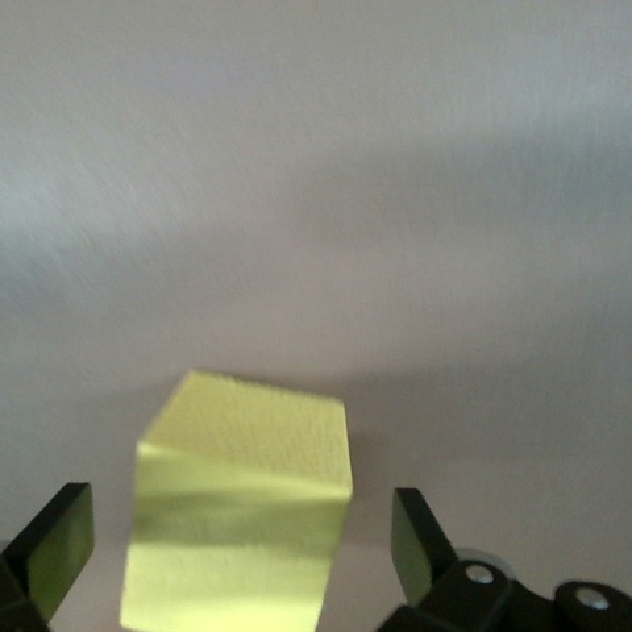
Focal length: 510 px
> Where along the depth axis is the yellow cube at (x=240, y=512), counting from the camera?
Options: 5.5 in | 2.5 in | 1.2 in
5.5 in
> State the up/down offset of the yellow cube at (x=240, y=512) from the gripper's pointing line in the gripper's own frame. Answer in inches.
up by 0.5 in
